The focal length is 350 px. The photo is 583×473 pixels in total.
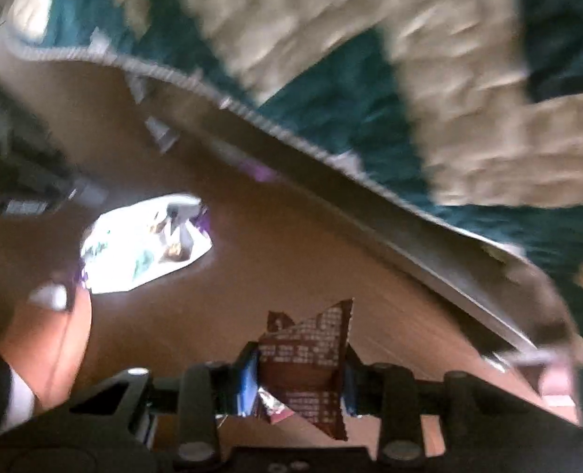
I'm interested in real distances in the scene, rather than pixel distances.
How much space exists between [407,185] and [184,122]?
0.912 feet

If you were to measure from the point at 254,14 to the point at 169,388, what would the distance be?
0.593 ft

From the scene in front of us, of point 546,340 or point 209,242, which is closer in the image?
point 546,340

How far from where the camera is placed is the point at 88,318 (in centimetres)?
38.0

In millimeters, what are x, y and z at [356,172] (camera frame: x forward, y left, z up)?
(239, -45, 45)

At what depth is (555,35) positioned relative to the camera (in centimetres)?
9.0

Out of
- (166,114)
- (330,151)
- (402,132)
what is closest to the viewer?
(402,132)

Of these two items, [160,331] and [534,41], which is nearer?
[534,41]

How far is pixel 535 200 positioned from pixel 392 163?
90mm

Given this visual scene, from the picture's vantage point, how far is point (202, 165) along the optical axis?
0.49 m

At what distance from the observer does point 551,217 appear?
0.16 meters

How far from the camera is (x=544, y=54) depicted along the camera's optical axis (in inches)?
3.89

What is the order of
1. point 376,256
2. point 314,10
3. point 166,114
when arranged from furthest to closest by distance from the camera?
point 376,256, point 166,114, point 314,10

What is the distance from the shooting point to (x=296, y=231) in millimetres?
456

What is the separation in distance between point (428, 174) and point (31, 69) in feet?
2.92

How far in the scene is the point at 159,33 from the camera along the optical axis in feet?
0.75

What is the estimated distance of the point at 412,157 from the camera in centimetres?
19.2

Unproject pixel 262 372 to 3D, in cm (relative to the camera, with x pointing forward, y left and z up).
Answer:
(11.8, 1.0, -4.8)

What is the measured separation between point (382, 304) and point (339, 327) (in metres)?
0.33

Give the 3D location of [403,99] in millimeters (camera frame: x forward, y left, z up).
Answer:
(163, -56, 71)

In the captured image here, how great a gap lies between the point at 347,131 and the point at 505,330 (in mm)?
280

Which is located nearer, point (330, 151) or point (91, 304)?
point (330, 151)

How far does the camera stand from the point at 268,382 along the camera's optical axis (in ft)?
0.39
